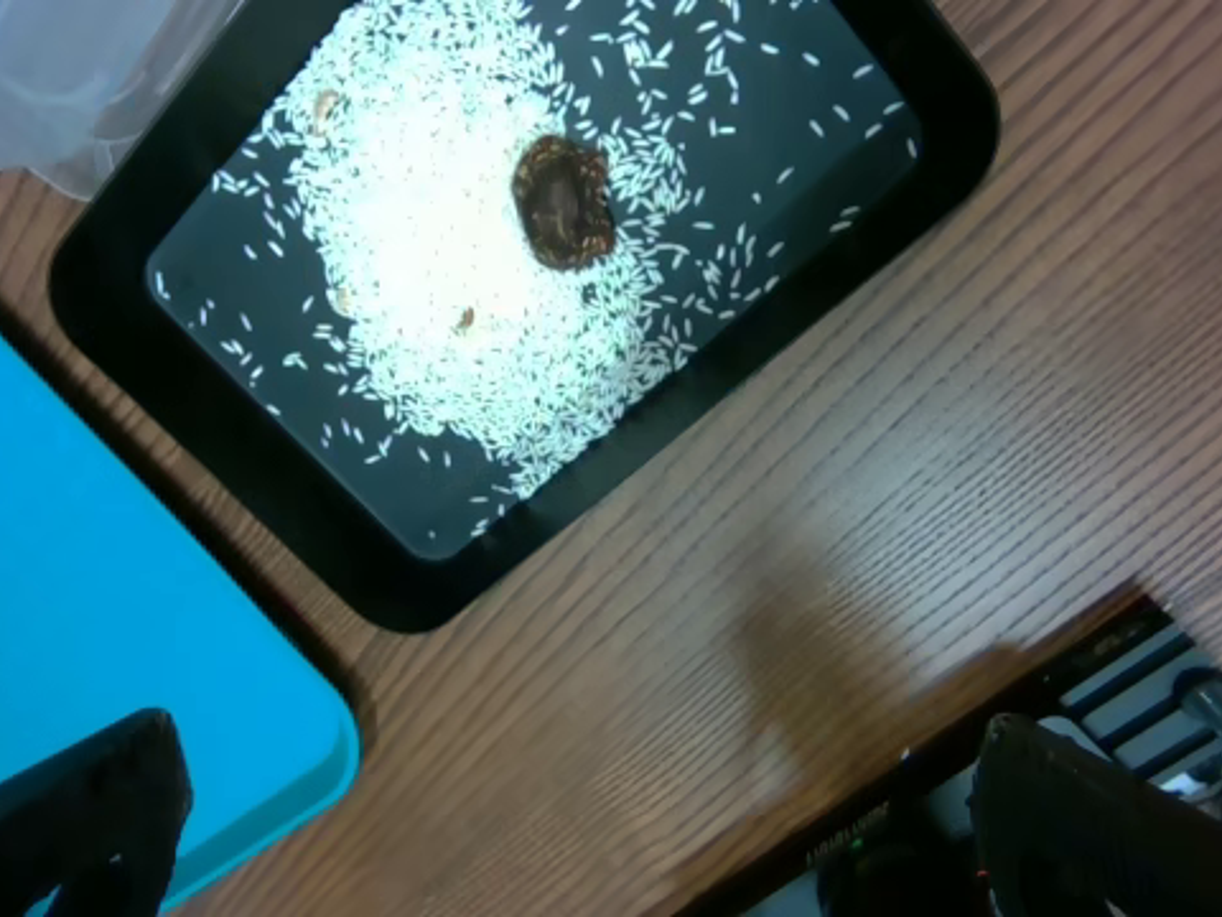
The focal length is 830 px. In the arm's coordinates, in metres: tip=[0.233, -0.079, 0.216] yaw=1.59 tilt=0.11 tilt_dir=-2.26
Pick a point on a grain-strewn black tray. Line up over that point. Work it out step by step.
Grain-strewn black tray: pixel (355, 510)
Spot straight below the gripper: (632, 339)
Error right in the picture ≈ -0.111 m
Error up in the picture ≈ -0.075 m
Picture right, in the arm's axes = (cos(yaw), sin(yaw)) = (cos(1.59), sin(1.59)) = (-0.019, 1.000)
Picture up, in the arm's axes = (-sin(yaw), cos(yaw)) = (-1.000, -0.019)
Move = error right * picture right + error up * picture up = -0.111 * (-0.019, 1.000) + (-0.075) * (-1.000, -0.019) = (0.077, -0.110) m
Target = tip + move = (0.233, -0.079) + (0.077, -0.110) = (0.310, -0.189) m
Length of the move = sqrt(0.077^2 + (-0.110)^2) = 0.134 m
Lined up to begin with (within 0.02 m)? 0.134 >= 0.02, so no
